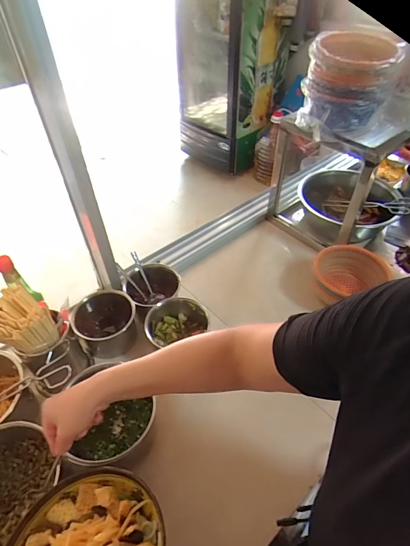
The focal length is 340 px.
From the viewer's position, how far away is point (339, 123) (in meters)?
0.835

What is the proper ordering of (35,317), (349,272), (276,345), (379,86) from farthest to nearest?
1. (349,272)
2. (379,86)
3. (35,317)
4. (276,345)

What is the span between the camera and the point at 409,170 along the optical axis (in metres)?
1.252

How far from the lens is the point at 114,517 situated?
45.3 cm

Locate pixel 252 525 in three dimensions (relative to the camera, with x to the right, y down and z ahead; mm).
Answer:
(80, 424, 576)

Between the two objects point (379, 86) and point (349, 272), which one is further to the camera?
point (349, 272)

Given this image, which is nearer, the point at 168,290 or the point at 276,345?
the point at 276,345

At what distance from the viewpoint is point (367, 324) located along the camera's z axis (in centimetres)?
28.7

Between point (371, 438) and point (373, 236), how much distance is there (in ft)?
3.089

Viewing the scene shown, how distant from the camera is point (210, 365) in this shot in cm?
49.2

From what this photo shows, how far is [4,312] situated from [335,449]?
54.5 cm

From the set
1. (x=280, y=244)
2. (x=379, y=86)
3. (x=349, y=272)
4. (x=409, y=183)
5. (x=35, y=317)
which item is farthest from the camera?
(x=409, y=183)

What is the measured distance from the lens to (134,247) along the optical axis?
2.464m

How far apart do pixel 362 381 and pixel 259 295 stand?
0.625m

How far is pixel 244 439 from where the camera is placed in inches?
26.54

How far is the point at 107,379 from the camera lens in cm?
48.0

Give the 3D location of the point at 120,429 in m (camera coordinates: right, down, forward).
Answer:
(-0.167, 0.309, 0.680)

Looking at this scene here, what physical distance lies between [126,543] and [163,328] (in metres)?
0.414

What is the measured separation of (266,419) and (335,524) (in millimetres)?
392

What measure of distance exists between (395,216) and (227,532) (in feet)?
3.051

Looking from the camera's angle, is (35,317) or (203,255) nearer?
(35,317)

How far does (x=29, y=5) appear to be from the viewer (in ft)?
1.411

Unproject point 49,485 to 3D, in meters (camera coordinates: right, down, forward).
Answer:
(-0.253, 0.345, 0.559)
